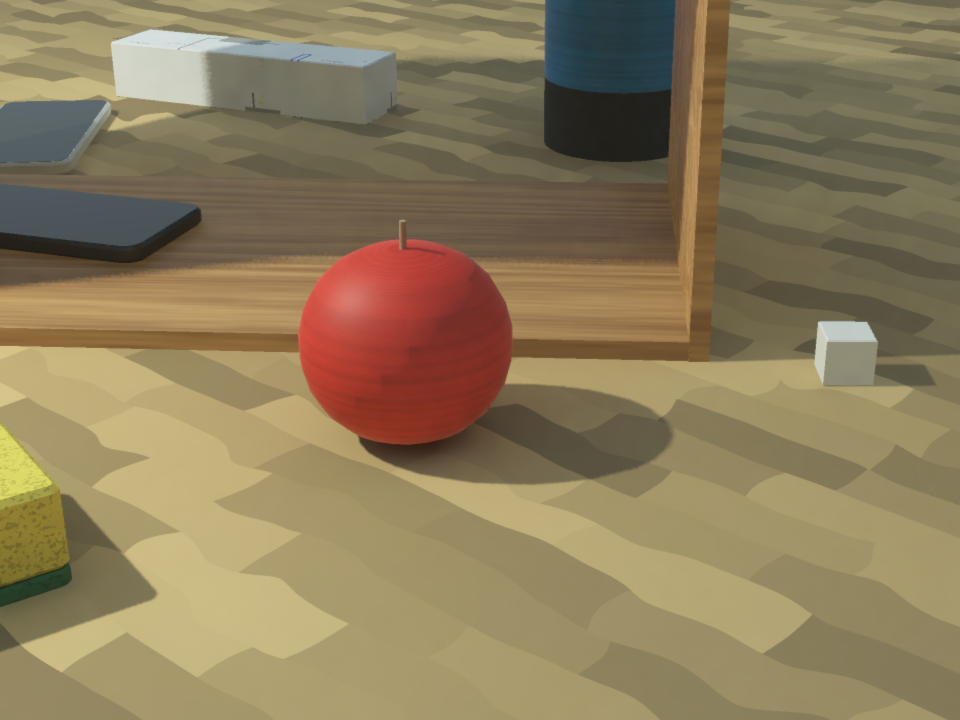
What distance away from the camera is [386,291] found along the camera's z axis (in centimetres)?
49.8

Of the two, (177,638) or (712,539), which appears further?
(712,539)

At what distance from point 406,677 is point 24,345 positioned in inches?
11.23

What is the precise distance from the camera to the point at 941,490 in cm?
50.1

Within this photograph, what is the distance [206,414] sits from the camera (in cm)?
55.9

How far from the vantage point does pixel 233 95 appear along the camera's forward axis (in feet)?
3.160

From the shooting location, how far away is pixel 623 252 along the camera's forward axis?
2.272 ft

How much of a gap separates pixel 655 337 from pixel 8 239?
311 millimetres

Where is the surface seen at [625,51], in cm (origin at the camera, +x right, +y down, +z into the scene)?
(8.1, -17.1, 82.8)

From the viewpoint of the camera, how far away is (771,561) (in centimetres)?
46.1

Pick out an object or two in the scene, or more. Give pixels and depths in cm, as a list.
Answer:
- phone (48, 134): 88.7 cm

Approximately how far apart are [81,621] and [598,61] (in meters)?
0.502

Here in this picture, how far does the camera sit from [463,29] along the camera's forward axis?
119.5 cm

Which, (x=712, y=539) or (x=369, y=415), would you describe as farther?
(x=369, y=415)

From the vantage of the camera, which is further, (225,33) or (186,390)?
(225,33)

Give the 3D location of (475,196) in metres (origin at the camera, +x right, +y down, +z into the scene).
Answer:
(-0.002, -0.085, 0.771)

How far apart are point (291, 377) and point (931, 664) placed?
277 mm

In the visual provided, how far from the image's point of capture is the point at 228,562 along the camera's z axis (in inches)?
18.24
